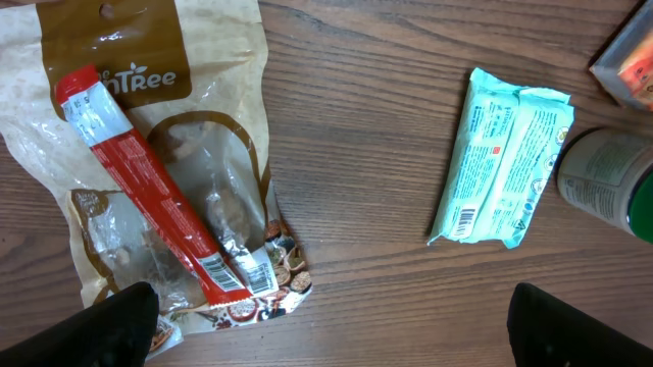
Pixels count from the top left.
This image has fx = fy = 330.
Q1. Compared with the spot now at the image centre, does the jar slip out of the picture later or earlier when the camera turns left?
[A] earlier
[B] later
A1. [A] earlier

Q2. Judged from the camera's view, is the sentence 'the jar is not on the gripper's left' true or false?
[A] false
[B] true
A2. [B] true

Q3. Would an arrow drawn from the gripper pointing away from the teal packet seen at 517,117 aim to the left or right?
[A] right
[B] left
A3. [B] left

